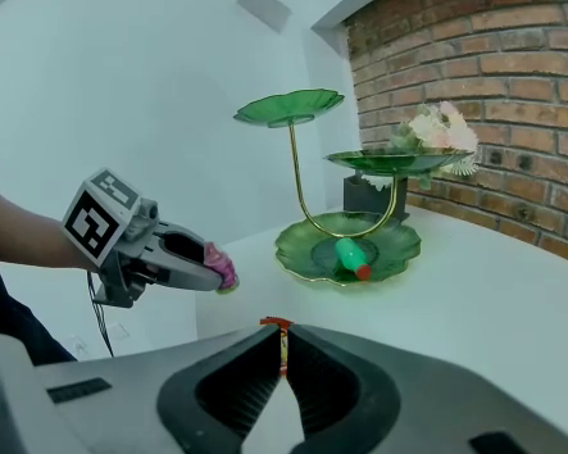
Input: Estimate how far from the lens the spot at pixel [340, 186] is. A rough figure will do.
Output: The depth is 78 centimeters.
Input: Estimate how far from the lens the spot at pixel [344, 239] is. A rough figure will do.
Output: The depth is 32 centimeters.
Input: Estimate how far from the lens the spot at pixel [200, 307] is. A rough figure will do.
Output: The depth is 29 centimeters.
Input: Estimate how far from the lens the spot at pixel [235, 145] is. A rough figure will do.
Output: The depth is 69 centimeters.
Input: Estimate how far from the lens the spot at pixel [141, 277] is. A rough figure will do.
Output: The depth is 20 centimeters.
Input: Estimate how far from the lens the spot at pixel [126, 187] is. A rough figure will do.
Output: The depth is 19 centimeters.
